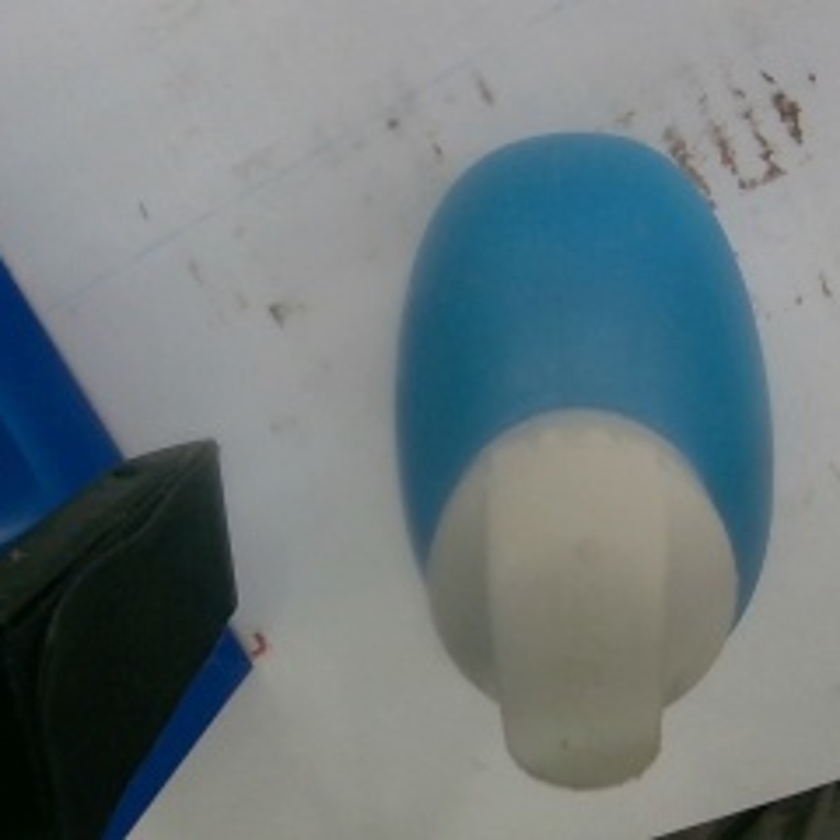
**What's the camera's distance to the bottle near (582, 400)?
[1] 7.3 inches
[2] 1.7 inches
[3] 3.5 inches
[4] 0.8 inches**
3

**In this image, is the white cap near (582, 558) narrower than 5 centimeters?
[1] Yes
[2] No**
1

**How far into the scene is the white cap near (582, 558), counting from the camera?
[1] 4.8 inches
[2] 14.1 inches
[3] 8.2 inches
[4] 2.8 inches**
4

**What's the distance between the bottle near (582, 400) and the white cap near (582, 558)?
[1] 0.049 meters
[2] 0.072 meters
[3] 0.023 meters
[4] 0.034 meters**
3

